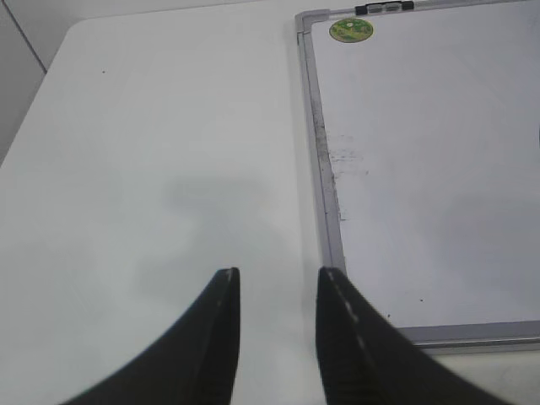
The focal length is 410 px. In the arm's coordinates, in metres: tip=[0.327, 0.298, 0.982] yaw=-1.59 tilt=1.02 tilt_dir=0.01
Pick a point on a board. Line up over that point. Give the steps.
Board: pixel (422, 169)
Where the gripper would land: below the picture
Error right in the picture ≈ 0.130 m
Error up in the picture ≈ 0.210 m
Picture right, in the arm's axes = (cos(yaw), sin(yaw)) = (cos(-1.59), sin(-1.59)) = (-0.019, -1.000)
Picture up, in the arm's axes = (-sin(yaw), cos(yaw)) = (1.000, -0.019)
Move = error right × picture right + error up × picture up = 0.130 × (-0.019, -1.000) + 0.210 × (1.000, -0.019) = (0.208, -0.134) m
New position = tip + move = (0.327, 0.298) + (0.208, -0.134) = (0.535, 0.164) m
Distance to move = √(0.208² + (-0.134)²) = 0.247 m
Lined up to begin with (within 0.02 m)? 0.247 ≥ 0.02, so no
